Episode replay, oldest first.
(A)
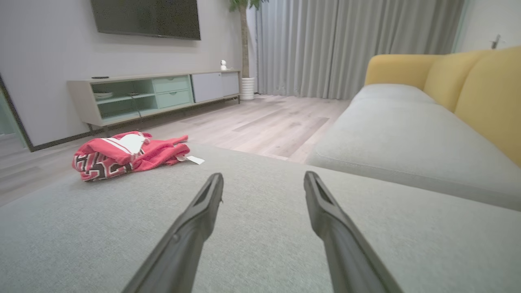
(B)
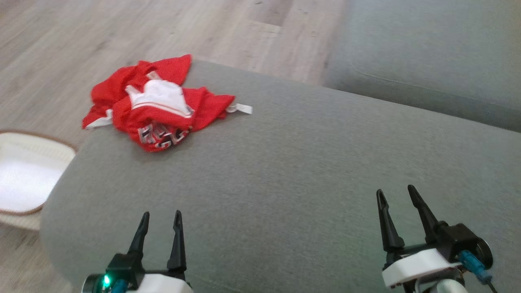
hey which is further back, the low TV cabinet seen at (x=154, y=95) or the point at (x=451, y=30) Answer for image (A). the point at (x=451, y=30)
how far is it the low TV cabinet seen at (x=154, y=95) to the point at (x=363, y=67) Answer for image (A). 304 centimeters
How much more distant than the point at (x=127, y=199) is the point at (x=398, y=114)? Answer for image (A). 55 centimeters
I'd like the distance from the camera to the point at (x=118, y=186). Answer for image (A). 37 centimeters
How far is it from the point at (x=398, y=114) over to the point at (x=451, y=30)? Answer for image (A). 290 centimeters
